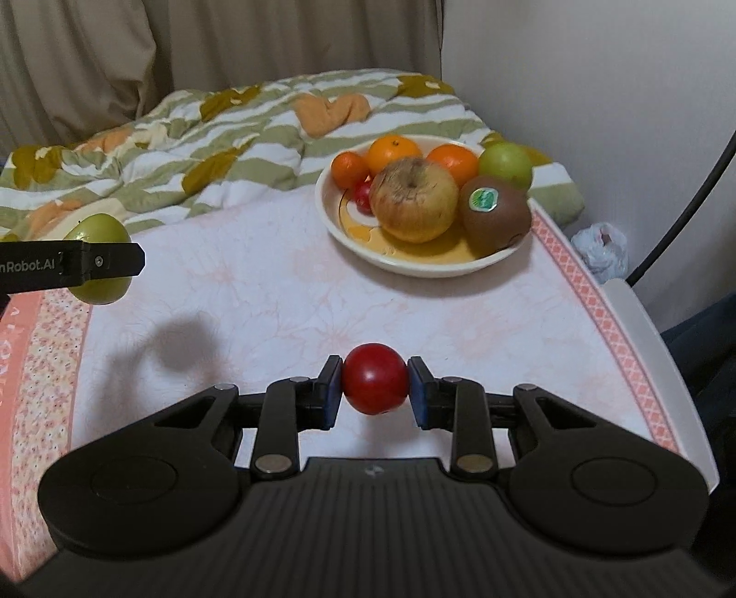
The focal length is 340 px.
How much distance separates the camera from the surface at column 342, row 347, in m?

About 0.241 m

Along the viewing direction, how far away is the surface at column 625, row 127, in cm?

About 52.7 cm

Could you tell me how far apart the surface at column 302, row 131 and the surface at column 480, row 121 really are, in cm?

About 45.8 cm

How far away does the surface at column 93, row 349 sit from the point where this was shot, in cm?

About 23.5 cm

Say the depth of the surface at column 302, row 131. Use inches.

About 30.3 in

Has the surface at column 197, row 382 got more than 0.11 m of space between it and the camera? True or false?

True

